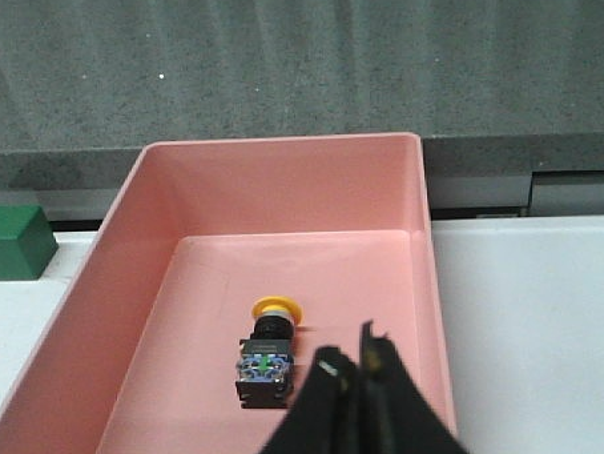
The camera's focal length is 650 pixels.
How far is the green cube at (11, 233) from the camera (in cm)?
58.8
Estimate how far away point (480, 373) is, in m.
0.478
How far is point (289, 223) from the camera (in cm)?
61.0
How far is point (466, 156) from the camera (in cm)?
58.0
